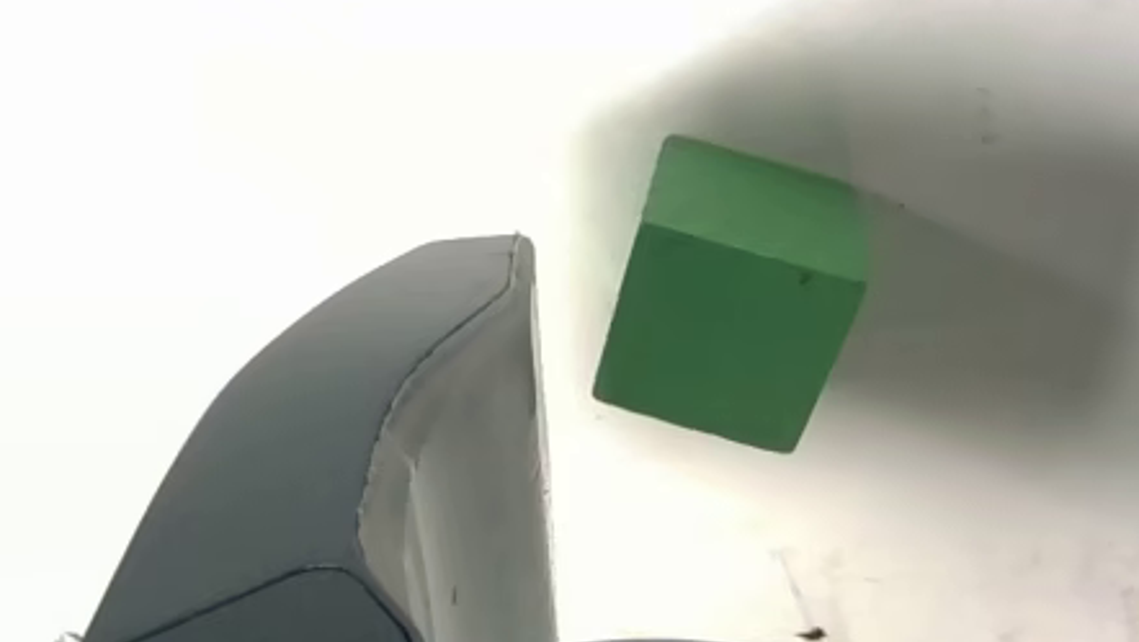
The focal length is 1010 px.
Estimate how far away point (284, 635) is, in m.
0.070
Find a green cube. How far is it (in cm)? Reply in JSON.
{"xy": [743, 287], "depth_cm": 17.3}
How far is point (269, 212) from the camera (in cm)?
23.5
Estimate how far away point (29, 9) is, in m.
0.220
